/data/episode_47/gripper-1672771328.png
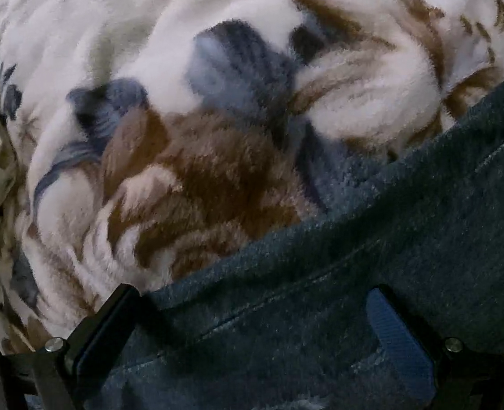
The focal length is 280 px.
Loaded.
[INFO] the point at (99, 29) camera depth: 14.6 centimetres
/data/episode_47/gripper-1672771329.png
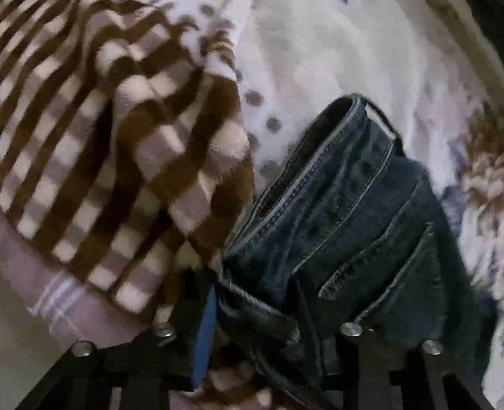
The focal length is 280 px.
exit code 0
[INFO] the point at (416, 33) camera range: 32.2 centimetres
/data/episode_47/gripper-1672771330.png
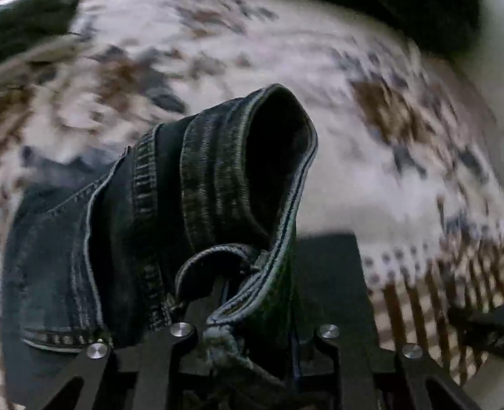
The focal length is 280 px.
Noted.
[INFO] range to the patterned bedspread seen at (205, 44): 47.0 centimetres
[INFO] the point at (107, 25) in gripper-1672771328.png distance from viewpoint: 14.4 centimetres
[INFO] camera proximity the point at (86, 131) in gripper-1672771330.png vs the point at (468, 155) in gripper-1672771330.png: the point at (86, 131) in gripper-1672771330.png
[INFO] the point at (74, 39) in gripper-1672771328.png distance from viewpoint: 15.0 centimetres
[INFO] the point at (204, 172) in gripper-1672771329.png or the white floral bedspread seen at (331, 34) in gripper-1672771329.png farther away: the white floral bedspread seen at (331, 34) in gripper-1672771329.png
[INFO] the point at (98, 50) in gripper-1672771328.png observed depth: 14.8 centimetres
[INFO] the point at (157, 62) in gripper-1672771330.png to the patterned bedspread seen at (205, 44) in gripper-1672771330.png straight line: 10.5 centimetres
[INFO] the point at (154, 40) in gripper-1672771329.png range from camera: 22.6 centimetres
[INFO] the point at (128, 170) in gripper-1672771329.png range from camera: 20.2 centimetres
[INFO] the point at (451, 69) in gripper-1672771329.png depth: 33.1 centimetres
